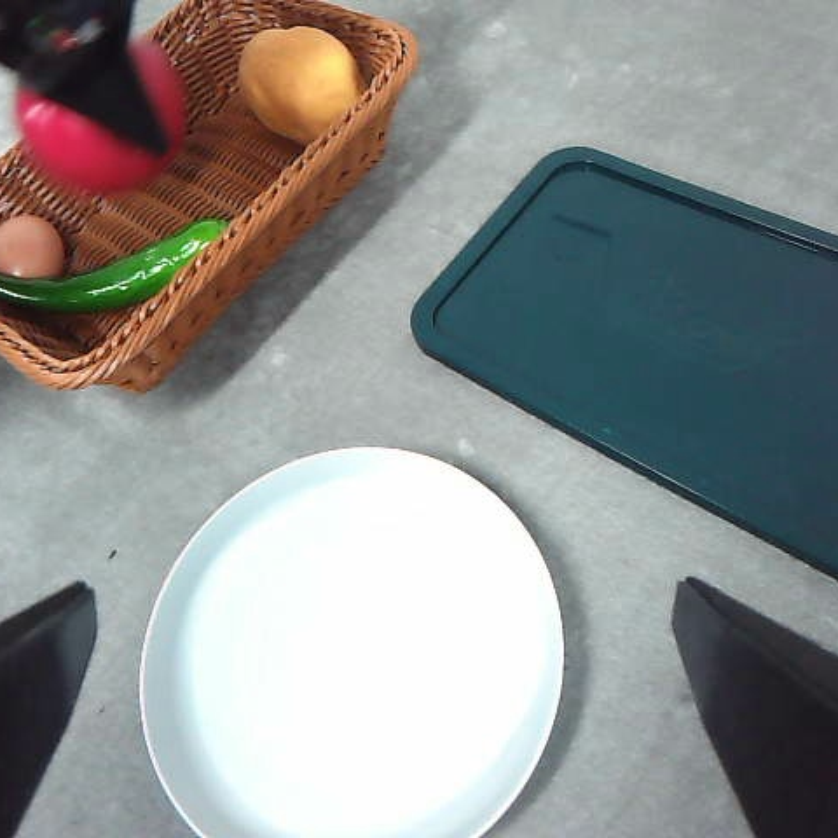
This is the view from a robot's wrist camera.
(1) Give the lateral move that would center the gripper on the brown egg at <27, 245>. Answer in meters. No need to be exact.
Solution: 0.21m left
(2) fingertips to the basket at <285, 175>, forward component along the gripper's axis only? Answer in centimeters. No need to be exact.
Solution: ~34cm
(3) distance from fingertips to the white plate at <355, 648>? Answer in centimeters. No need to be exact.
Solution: ~24cm
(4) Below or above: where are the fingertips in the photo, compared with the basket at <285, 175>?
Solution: below
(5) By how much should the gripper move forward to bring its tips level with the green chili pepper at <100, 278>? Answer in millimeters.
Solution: ~349mm
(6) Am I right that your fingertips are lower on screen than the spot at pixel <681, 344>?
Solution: yes
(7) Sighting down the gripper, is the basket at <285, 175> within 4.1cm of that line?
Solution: no
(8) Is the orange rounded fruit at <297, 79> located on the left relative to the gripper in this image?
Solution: yes
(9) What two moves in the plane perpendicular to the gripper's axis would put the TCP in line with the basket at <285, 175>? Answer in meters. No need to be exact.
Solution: 0.05m left and 0.04m up
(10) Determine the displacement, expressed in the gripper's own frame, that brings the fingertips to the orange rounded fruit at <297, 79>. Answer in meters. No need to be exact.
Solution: 0.05m left, 0.09m up and 0.40m forward
